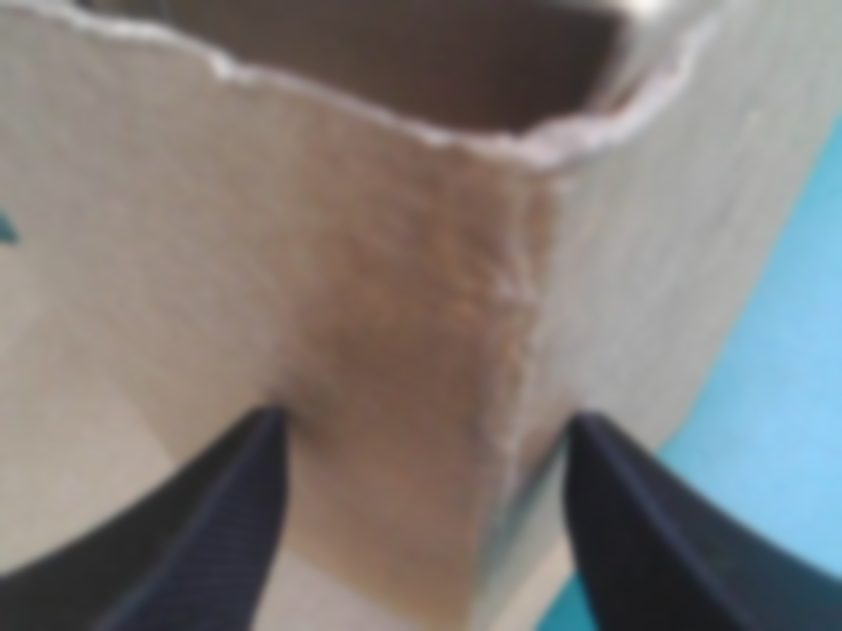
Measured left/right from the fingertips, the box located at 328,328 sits 0.015 meters left.
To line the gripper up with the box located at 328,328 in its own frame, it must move 0.034 meters up.
